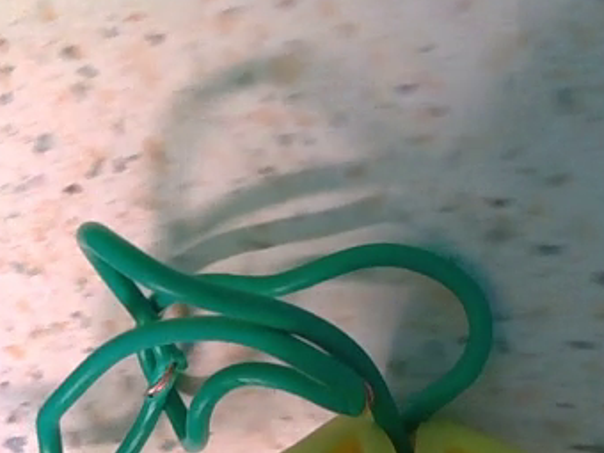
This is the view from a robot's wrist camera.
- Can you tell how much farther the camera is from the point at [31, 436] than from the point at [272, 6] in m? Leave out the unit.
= 0.037
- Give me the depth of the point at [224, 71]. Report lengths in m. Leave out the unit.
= 0.095
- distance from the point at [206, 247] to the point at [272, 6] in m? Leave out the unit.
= 0.035
